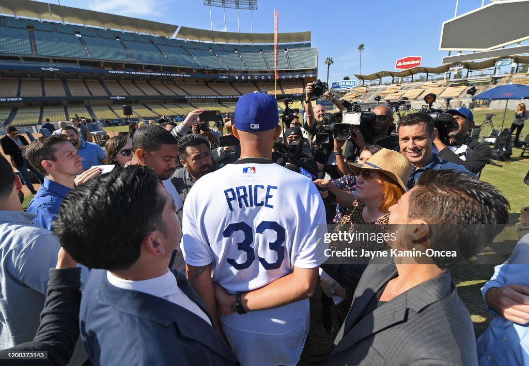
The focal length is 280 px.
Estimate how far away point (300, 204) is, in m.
1.096
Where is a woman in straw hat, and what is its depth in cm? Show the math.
Pixel: (369, 206)
Endpoints: (338, 320), (391, 150)
Size in the image = √((391 − 338)² + (320 − 150)²) = 178 px
Physical size ≈ 95.9 cm
Depth = focal length × physical size ÷ size in the image = 280 × 95.9 ÷ 178 = 150.9 cm
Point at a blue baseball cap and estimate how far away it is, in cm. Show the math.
Pixel: (256, 112)
Endpoints: (233, 116), (277, 109)
Size in the image = √((277 − 233)² + (116 − 109)²) = 45 px
Physical size ≈ 18.0 cm
Depth = focal length × physical size ÷ size in the image = 280 × 18.0 ÷ 45 = 112.0 cm
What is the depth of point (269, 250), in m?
1.139
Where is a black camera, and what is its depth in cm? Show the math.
Pixel: (438, 116)
Endpoints: (427, 94), (447, 137)
Size in the image = √((447 − 427)² + (137 − 94)²) = 47 px
Physical size ≈ 38.9 cm
Depth = focal length × physical size ÷ size in the image = 280 × 38.9 ÷ 47 = 231.7 cm
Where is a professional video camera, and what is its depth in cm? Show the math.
Pixel: (345, 124)
Endpoints: (315, 133), (375, 114)
Size in the image = √((375 − 315)² + (133 − 114)²) = 63 px
Physical size ≈ 53.4 cm
Depth = focal length × physical size ÷ size in the image = 280 × 53.4 ÷ 63 = 237.3 cm
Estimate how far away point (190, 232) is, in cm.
115.1
